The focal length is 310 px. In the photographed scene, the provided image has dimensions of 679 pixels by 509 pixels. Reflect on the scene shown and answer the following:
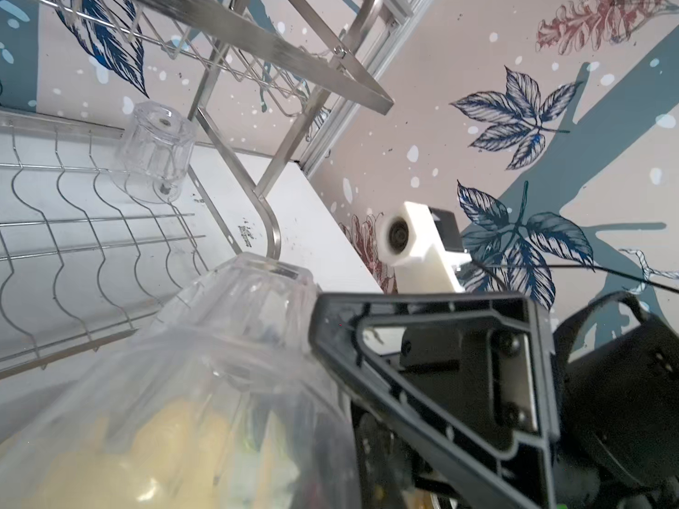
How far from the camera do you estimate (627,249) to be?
51.0 cm

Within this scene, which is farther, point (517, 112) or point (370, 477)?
point (517, 112)

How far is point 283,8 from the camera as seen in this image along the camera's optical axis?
0.57m

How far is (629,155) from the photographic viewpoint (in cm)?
49.4

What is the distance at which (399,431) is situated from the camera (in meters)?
0.09

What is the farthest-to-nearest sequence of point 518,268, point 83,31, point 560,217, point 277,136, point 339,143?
point 339,143 > point 277,136 > point 518,268 > point 560,217 > point 83,31

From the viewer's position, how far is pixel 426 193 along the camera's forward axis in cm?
71.2

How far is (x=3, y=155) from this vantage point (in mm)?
375

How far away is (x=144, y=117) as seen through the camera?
0.35 meters

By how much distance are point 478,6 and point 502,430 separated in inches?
29.76

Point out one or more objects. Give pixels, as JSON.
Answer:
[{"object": "clear tumbler", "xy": [233, 373]}]

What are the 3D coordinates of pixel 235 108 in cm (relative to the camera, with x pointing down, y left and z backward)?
(-29.1, 22.1, -66.4)

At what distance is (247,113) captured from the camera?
2.258ft

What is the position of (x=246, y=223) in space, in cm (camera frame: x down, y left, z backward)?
(-5.4, 17.0, -57.4)

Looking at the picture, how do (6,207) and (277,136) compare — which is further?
(277,136)

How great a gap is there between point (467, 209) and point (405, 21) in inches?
16.29

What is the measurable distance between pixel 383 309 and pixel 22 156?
51.9 cm

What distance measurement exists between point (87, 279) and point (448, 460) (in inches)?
16.07
